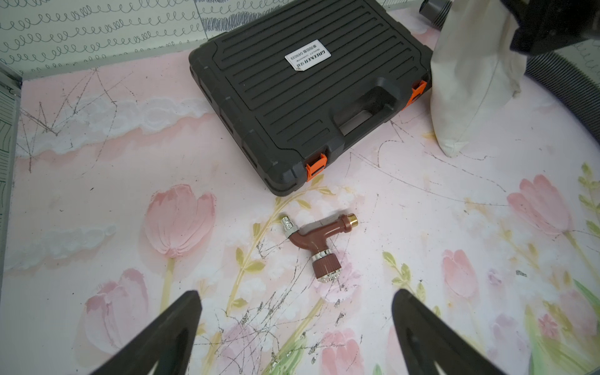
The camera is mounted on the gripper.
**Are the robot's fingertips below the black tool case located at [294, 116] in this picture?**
yes

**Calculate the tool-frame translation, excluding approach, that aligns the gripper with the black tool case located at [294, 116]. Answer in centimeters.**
left by 0.2 and up by 2.9

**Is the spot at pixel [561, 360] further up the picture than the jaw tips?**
no

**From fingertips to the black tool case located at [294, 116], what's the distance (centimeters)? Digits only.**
26.1

